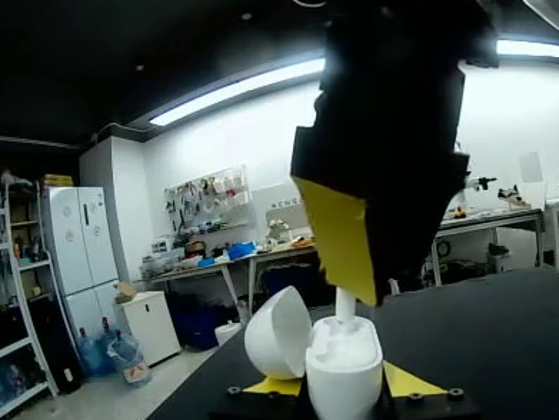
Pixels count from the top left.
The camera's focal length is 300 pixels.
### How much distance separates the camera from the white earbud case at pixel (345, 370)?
It's about 7.8 cm away.

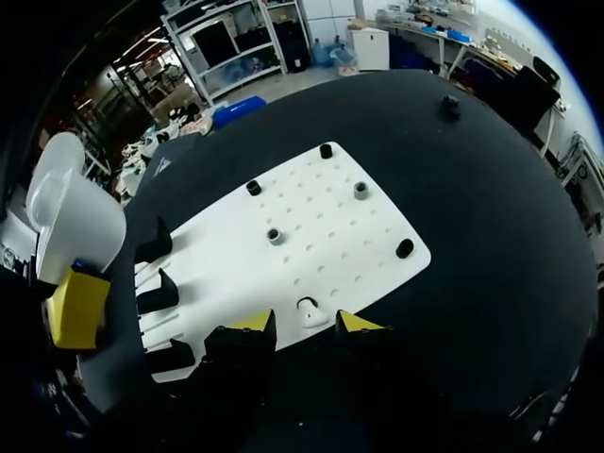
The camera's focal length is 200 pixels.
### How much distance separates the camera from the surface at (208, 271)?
It's about 16.5 cm away.

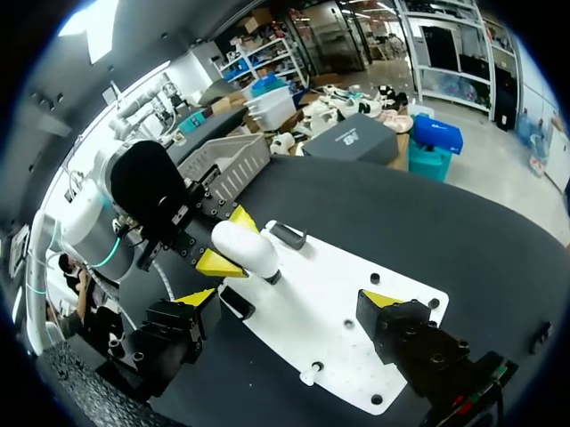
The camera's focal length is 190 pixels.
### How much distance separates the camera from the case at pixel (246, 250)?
It's about 12.4 cm away.

